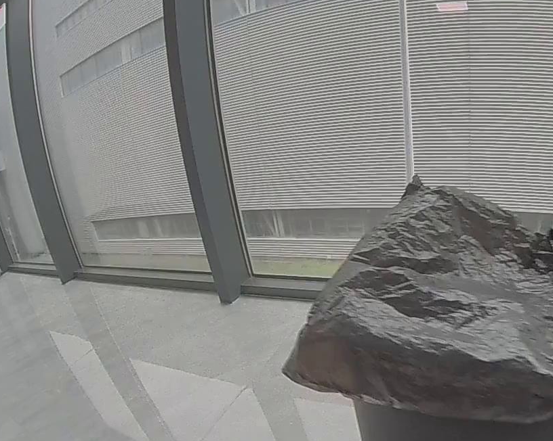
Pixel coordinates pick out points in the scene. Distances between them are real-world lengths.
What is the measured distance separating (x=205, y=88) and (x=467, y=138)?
2.824ft

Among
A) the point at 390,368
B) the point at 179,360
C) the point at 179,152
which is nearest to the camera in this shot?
the point at 390,368

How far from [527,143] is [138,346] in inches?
54.89

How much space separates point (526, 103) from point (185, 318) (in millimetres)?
1325

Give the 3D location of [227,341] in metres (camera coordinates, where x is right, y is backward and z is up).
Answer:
(-0.170, -1.113, -0.375)

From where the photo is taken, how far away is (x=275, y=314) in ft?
3.961

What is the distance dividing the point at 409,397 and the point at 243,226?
46.86 inches

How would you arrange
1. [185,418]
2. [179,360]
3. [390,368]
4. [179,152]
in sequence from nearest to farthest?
[390,368]
[185,418]
[179,360]
[179,152]

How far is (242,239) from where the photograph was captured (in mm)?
1391

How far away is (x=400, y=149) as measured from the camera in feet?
3.249

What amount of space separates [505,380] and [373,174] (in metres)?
0.926

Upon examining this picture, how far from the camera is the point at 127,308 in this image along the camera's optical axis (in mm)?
1538

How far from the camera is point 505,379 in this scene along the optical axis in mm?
179

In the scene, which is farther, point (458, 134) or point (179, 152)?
point (179, 152)

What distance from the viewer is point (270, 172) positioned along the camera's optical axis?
4.113 ft

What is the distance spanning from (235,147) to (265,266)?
0.452m

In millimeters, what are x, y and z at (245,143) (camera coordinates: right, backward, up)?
(-111, -1271, 264)

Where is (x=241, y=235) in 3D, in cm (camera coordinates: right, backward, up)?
(-13.2, -138.6, -5.3)

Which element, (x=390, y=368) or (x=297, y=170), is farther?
(x=297, y=170)

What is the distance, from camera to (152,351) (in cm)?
116.5

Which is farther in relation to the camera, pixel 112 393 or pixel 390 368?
pixel 112 393

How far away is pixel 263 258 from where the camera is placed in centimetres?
139.1

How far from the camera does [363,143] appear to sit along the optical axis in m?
1.050
